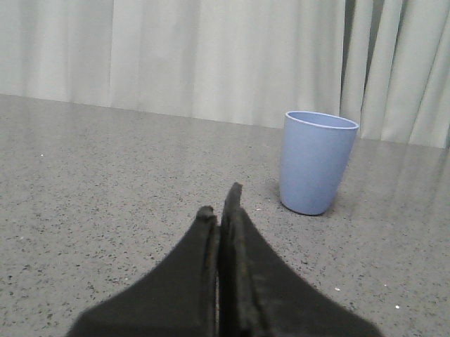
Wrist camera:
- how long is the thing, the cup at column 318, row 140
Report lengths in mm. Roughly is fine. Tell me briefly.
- About 121 millimeters.
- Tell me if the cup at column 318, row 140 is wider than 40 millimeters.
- yes
